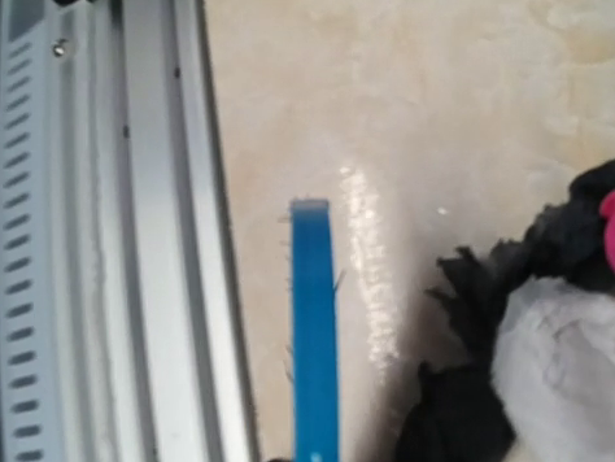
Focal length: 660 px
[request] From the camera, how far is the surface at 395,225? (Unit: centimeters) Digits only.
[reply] 21.8
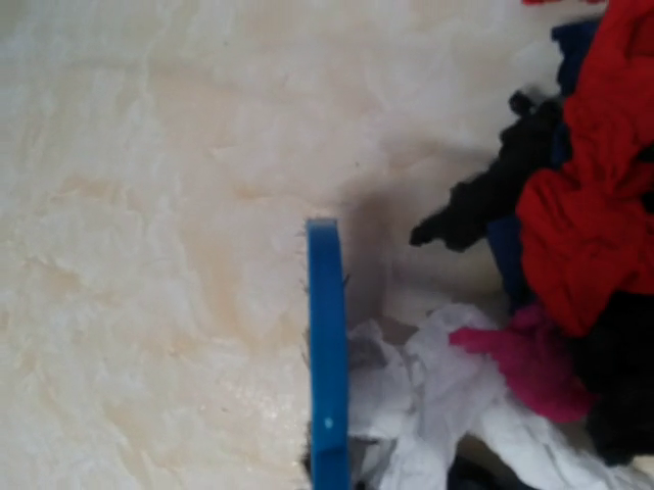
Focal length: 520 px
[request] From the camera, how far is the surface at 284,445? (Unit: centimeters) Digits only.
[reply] 19.7
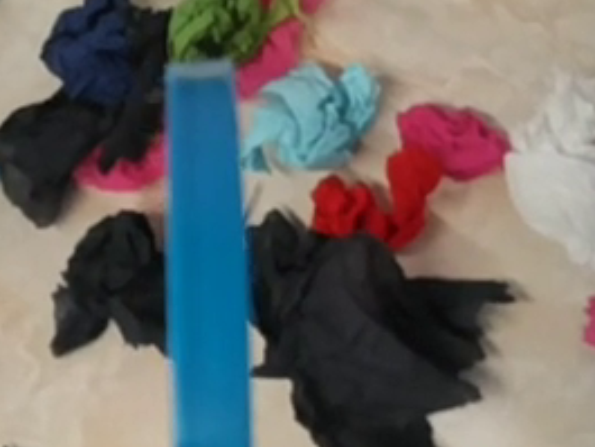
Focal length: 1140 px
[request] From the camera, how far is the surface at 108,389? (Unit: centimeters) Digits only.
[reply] 36.1
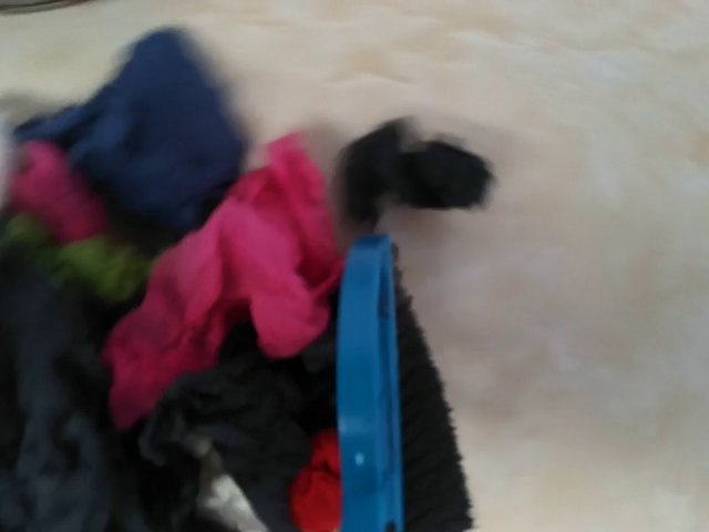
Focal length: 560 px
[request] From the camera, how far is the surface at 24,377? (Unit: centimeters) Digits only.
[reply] 13.5
